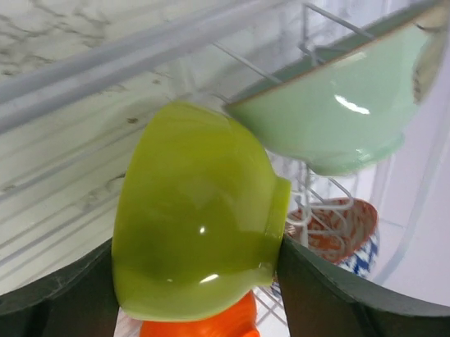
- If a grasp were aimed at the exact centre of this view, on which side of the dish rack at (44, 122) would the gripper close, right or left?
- Right.
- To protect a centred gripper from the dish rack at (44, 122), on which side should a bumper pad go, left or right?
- Left.
